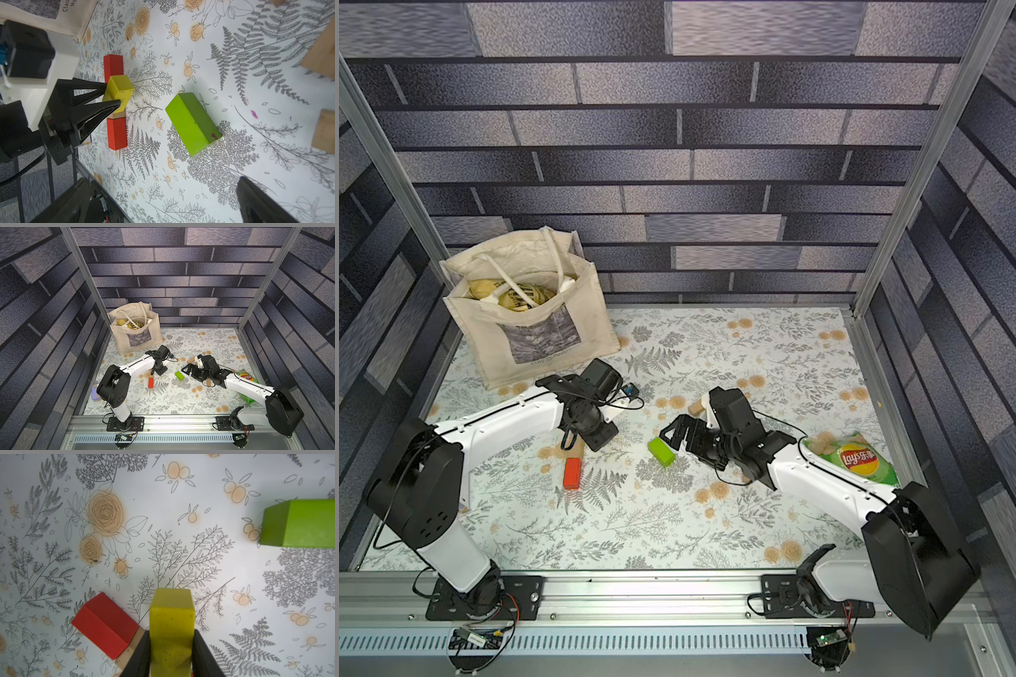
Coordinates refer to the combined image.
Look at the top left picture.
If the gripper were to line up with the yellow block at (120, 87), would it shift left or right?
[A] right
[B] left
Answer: [B]
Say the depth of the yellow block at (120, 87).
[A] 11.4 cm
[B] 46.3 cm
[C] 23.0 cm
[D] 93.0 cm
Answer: [C]
